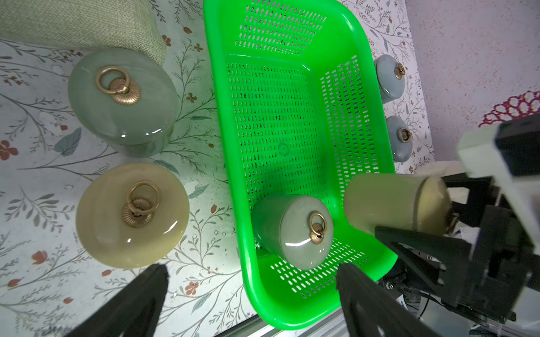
<question>For the bright green basket at column 304, row 135, the stationary target, which direction must the grey-green tea canister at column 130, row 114 be moved horizontally in the image?</question>
<answer>right</answer>
<question>If the gripper picked up the grey-green tea canister, would it bring it closer to the camera or farther from the camera to place it at the bright green basket at column 304, row 135?</question>
<answer>farther</answer>
